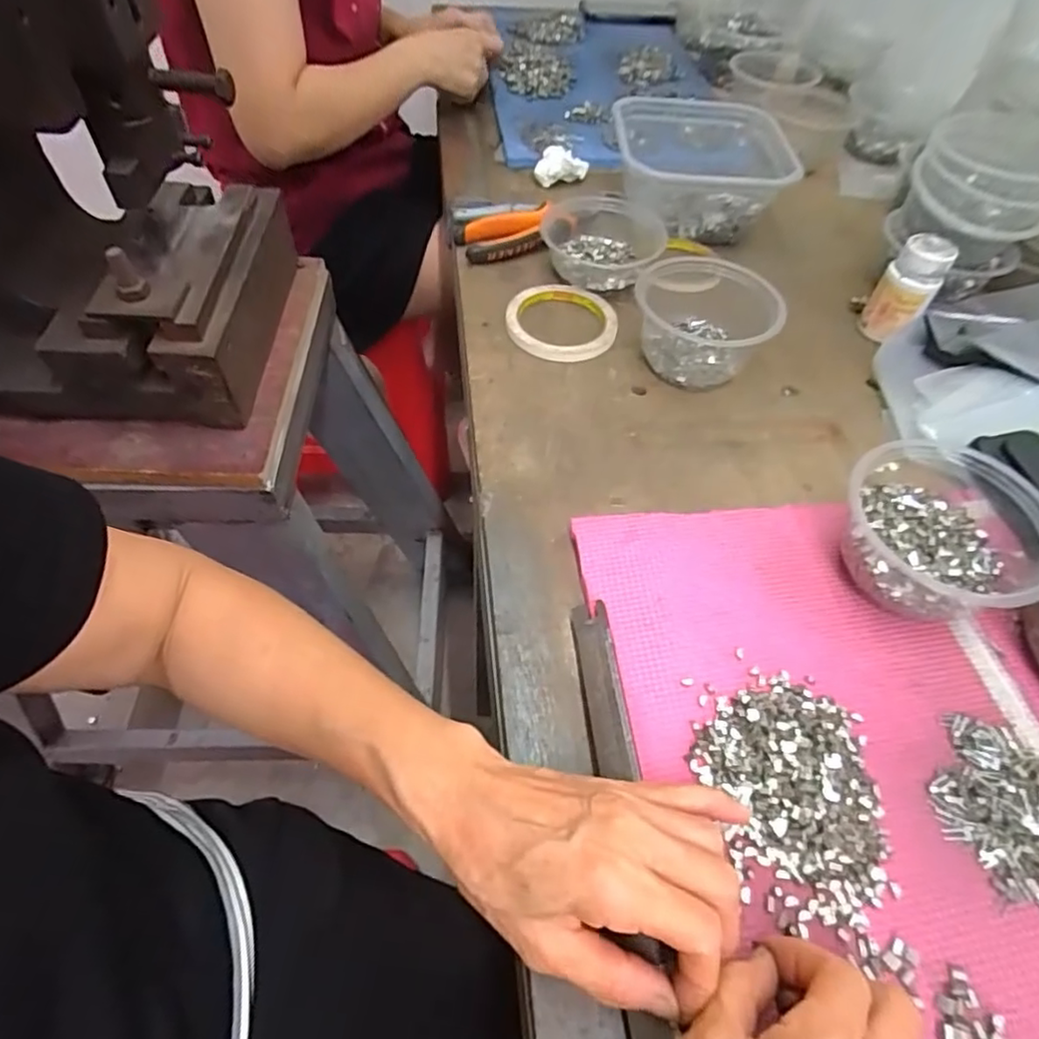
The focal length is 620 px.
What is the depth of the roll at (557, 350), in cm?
54.8
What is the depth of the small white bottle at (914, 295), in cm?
54.0
